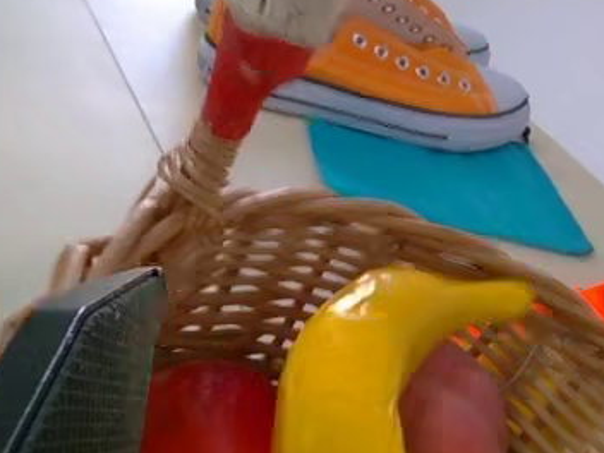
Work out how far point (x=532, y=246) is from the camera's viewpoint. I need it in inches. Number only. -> 19
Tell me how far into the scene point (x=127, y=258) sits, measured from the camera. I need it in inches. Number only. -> 6
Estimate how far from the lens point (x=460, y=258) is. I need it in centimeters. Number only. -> 23
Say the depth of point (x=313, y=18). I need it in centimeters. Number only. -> 15
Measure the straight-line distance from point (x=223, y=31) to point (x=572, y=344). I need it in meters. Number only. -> 0.16
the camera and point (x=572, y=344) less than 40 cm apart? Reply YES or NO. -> YES
